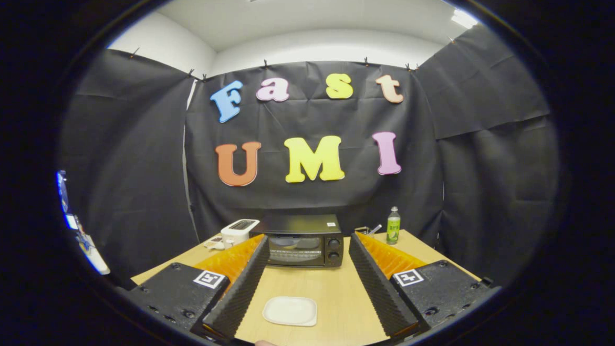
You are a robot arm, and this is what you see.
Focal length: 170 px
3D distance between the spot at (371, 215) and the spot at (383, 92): 0.982 metres
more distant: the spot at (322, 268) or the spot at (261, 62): the spot at (261, 62)
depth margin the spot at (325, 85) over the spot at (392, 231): 0.408 metres
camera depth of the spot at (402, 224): 0.942 metres
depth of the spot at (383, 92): 1.033 metres
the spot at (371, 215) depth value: 0.948 metres
